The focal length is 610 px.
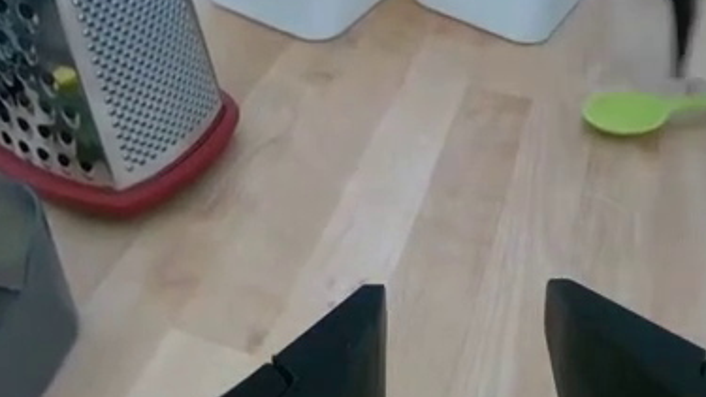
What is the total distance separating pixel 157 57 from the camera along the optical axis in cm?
31.1

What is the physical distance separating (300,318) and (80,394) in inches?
4.04

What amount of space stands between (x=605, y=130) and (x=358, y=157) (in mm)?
173

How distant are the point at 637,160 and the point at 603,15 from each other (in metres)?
0.18

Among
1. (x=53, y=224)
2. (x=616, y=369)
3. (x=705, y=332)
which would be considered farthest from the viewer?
(x=53, y=224)

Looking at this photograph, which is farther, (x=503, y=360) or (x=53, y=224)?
(x=53, y=224)

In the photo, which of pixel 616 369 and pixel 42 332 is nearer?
pixel 616 369

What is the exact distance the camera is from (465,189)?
370 millimetres

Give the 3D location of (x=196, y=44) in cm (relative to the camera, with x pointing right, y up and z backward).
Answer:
(-8.3, 8.3, -33.5)

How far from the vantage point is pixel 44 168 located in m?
0.34

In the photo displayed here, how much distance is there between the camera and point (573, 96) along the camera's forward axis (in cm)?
43.5

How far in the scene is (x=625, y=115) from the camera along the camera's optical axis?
1.328 ft

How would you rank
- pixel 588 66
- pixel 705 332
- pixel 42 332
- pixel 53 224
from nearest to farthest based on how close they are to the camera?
pixel 42 332 < pixel 705 332 < pixel 53 224 < pixel 588 66

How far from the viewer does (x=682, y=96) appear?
0.42m

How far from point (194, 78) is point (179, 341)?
0.14 meters

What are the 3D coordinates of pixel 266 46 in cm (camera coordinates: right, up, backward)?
(-6.4, 11.5, -46.7)

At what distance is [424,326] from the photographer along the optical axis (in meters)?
0.30

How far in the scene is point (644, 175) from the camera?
38.2cm

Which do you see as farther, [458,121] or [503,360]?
[458,121]

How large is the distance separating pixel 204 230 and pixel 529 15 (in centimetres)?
28.7

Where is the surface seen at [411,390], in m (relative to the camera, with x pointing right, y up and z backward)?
(0.028, -0.089, -0.282)

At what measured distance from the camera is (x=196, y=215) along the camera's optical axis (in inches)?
13.88

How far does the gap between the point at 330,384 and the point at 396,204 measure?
0.29 m
